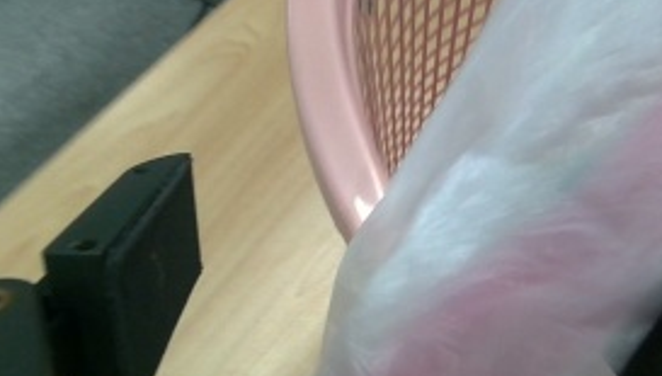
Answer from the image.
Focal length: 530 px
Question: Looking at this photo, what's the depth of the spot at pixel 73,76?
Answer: 117.9 centimeters

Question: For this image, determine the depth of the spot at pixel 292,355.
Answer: 33.2 centimeters

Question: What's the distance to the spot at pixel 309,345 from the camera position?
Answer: 33.4 centimeters

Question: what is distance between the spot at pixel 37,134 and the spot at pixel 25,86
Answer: 13.6 centimeters

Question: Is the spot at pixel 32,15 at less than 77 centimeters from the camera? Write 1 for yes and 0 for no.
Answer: 0

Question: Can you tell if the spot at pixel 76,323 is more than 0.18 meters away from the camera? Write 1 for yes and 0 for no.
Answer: 0

